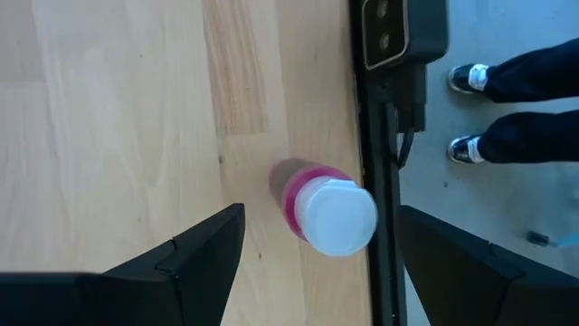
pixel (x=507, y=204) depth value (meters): 1.203
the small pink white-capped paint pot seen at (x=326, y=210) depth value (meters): 0.102
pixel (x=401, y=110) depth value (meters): 0.178
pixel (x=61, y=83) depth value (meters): 0.172
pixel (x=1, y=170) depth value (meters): 0.170
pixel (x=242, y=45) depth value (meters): 0.188
